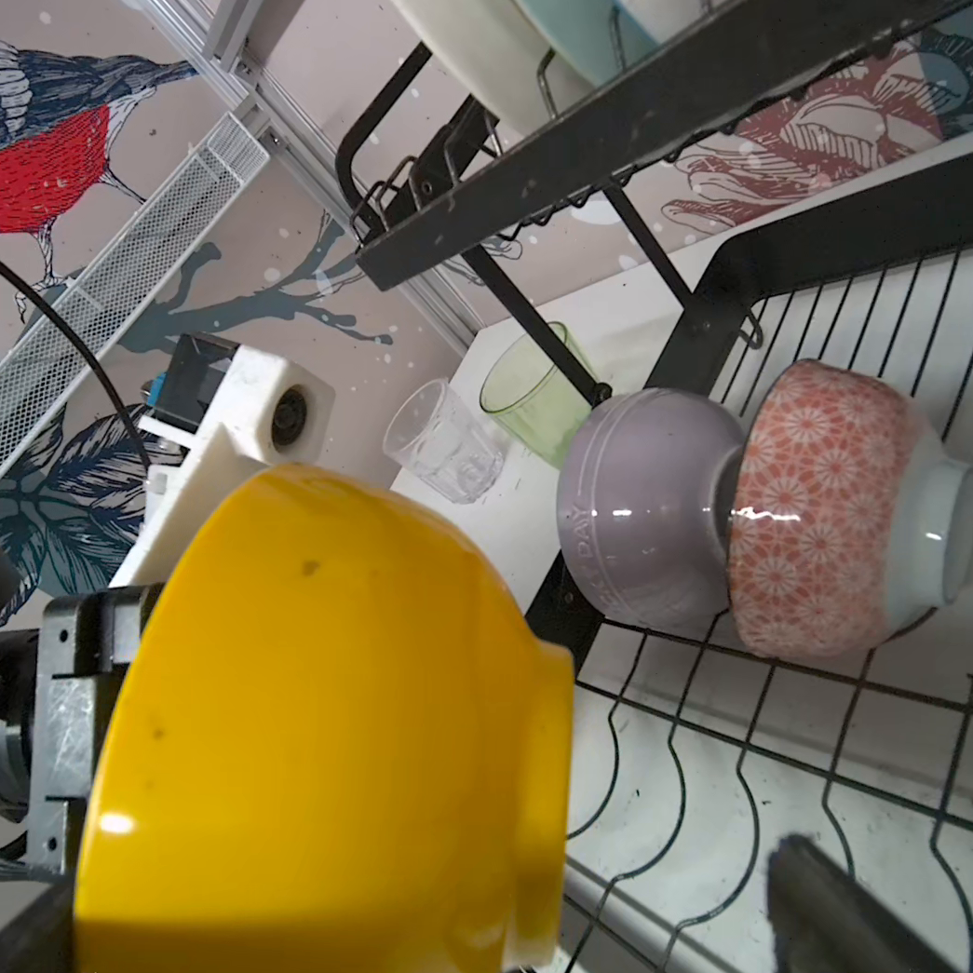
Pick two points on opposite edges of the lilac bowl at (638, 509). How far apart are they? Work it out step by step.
True size ≈ 10.3 cm
Opposite edges: (634, 624), (659, 388)
Apparent size = √((659 − 634)² + (624 − 388)²) = 237 px
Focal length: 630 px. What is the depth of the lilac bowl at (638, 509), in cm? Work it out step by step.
Depth = focal length × true size ÷ apparent size = 630 × 10.3 ÷ 237 = 27.4 cm
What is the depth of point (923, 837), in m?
0.22
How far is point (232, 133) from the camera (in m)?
0.64
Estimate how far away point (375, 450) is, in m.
0.82
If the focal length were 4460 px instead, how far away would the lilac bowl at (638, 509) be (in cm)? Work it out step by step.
Depth = focal length × true size ÷ apparent size = 4460 × 10.3 ÷ 237 = 193.8 cm
